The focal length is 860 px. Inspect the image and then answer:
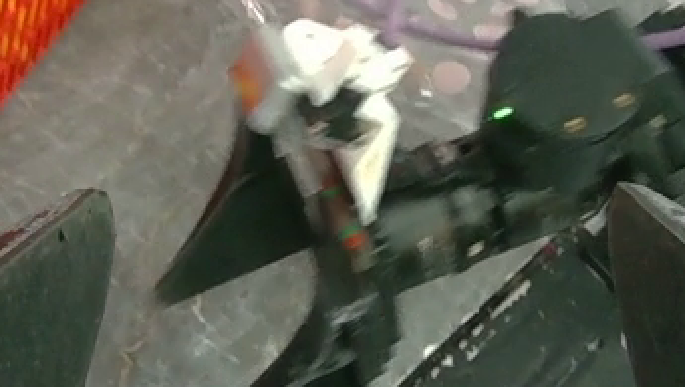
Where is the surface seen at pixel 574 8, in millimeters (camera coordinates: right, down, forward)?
(221, -176, 798)

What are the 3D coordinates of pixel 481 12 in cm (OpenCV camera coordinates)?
(10.9, -14.3, 66.2)

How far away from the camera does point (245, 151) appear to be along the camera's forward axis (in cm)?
40.7

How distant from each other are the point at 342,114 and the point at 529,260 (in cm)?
33.6

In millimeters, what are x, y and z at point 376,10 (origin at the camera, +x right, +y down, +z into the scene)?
(25, -135, 624)

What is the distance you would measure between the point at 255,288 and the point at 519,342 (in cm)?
17.8

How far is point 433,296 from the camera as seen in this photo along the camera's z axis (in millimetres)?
571

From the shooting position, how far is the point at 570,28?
0.33 metres

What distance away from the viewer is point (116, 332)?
488mm

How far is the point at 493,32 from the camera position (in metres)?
0.64

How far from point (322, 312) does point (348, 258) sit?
0.082 ft

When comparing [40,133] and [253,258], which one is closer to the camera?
[253,258]

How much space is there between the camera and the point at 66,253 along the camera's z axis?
12.8cm

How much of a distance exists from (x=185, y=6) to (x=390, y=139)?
34.8cm

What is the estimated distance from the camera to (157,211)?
53.7 cm

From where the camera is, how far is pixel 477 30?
65.0cm

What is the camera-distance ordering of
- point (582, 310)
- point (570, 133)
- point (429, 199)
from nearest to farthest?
1. point (570, 133)
2. point (429, 199)
3. point (582, 310)

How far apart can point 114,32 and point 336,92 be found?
33.1cm

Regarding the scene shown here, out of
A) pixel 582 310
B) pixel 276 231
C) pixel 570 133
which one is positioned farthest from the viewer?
pixel 582 310

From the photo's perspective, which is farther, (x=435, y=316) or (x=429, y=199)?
(x=435, y=316)

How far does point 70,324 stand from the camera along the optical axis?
131mm

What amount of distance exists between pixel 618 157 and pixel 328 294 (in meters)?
0.13

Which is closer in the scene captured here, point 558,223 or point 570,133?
point 570,133
